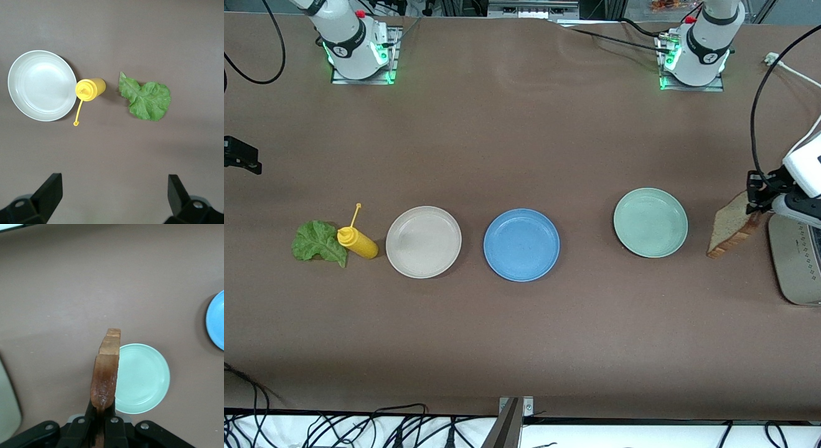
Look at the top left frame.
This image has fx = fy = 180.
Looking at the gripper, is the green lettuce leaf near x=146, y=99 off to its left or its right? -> right
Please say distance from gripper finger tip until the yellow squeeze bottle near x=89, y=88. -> about 24.6cm
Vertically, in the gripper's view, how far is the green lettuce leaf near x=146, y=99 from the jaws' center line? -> 5.6cm up
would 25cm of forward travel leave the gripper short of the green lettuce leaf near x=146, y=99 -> yes
